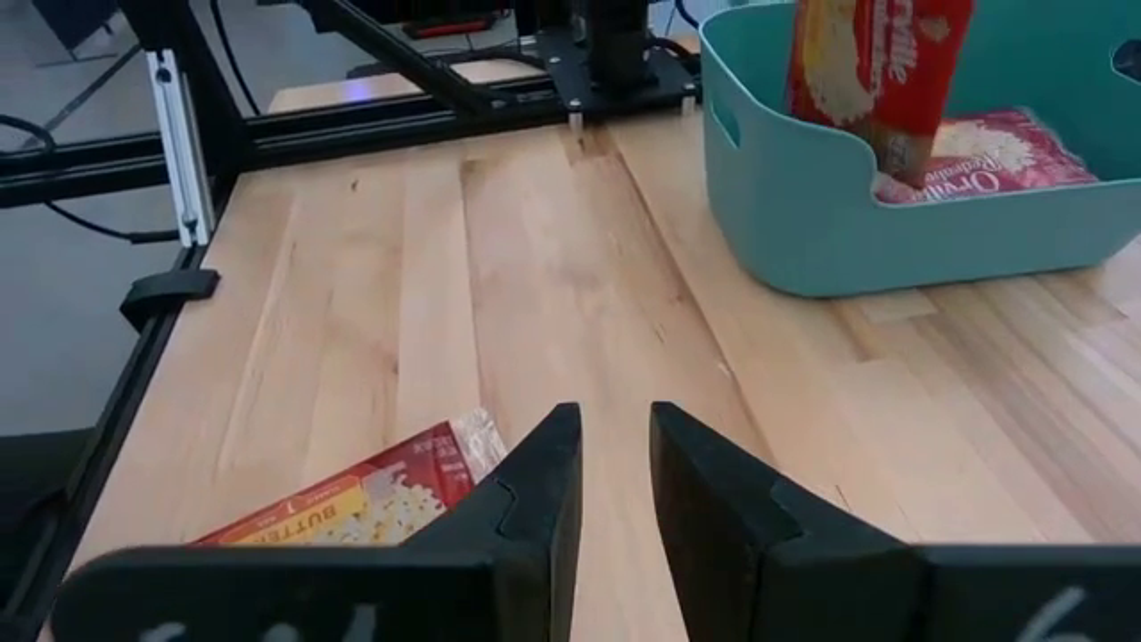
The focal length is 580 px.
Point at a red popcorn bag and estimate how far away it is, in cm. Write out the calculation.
Pixel: (878, 47)
Edge pixels: (794, 49), (945, 94)
Apparent size = √((945 - 794)² + (94 - 49)²) = 158 px
True size ≈ 8.4 cm
Depth = focal length · true size / apparent size = 580 · 8.4 / 158 = 30.8 cm
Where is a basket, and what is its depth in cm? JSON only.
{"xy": [829, 243], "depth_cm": 31.3}
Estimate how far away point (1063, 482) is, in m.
0.259
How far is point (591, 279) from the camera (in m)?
0.380
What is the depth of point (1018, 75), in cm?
40.9
